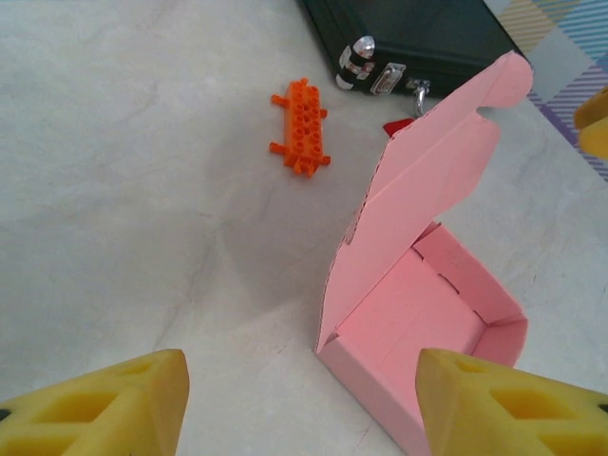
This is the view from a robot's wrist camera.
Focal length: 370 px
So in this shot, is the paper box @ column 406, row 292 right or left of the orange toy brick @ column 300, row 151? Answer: Right
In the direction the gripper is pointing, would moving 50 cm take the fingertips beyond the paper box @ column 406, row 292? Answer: Yes
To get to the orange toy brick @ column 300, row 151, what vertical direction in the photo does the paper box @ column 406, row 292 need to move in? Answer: Up
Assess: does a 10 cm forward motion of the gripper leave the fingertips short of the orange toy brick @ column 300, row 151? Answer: Yes
